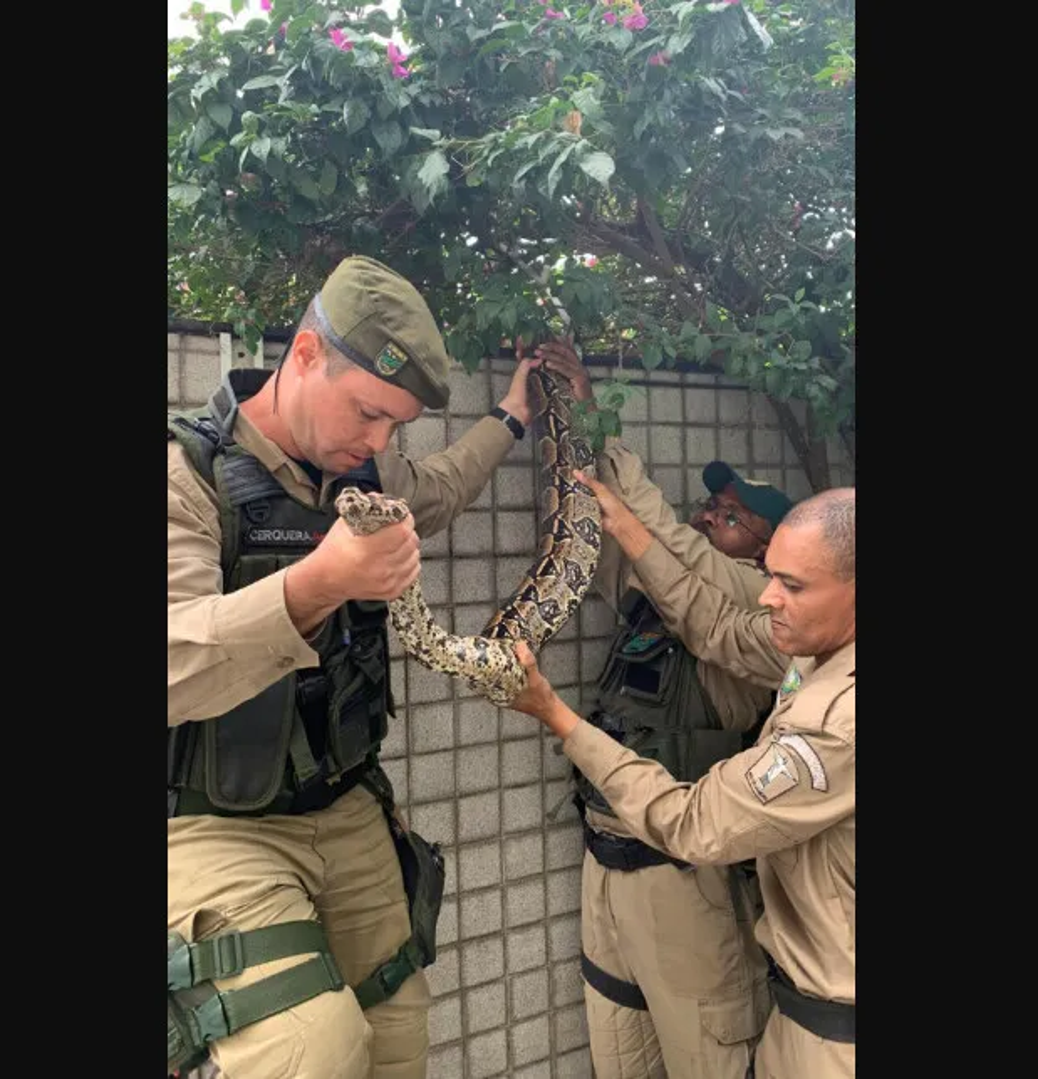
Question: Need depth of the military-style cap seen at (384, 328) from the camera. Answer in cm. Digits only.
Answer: 149.4

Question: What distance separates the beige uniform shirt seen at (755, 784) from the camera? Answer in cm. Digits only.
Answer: 157.6

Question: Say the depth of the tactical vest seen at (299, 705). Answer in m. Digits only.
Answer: 1.546

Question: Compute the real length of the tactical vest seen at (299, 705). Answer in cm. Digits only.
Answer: 55.8

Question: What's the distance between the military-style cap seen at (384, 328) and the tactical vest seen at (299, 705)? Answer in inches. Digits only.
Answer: 19.4

